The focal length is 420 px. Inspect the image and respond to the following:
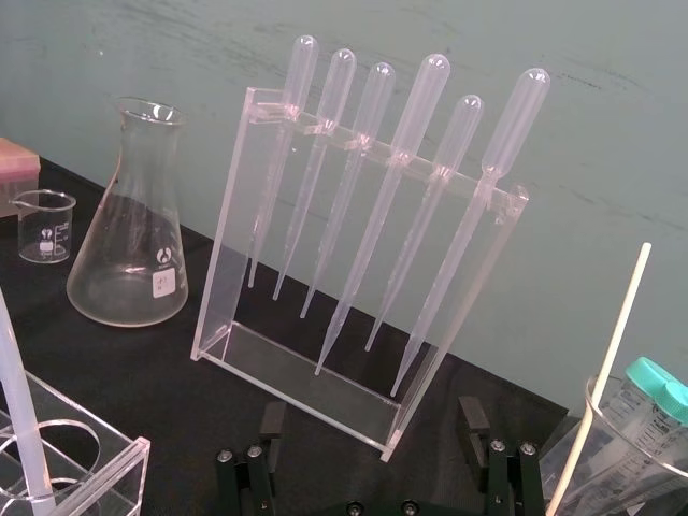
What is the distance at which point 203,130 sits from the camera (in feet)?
2.357

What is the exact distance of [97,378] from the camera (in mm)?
262

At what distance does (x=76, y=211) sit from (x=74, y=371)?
0.773 ft

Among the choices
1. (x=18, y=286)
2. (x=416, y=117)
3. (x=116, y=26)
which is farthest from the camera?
(x=116, y=26)

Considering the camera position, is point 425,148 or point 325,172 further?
point 325,172

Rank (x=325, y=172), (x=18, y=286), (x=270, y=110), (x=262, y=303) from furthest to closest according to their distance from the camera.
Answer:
(x=325, y=172), (x=262, y=303), (x=18, y=286), (x=270, y=110)

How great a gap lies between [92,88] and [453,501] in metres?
0.871

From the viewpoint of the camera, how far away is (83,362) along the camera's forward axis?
27.0 centimetres

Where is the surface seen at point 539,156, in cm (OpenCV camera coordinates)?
(25.3, -14.4, 55.9)

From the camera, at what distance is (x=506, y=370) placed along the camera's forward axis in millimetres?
670

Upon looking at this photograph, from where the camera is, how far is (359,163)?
229mm

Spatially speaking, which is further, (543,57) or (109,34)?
(109,34)

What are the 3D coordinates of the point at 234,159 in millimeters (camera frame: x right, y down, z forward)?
(-64, -59, 237)

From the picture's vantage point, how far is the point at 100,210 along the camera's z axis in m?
0.290

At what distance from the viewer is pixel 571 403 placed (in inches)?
25.72

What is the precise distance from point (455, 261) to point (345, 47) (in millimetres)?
478

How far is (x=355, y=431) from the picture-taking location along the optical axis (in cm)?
29.0

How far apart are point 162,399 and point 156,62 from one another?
25.49 inches

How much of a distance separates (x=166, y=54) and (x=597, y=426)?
775 millimetres

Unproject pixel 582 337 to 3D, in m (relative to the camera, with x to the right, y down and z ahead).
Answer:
(0.342, 0.106, 0.615)

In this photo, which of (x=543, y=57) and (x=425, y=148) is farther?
(x=425, y=148)

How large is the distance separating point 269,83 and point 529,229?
0.446 m

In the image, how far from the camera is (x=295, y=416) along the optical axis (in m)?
0.287
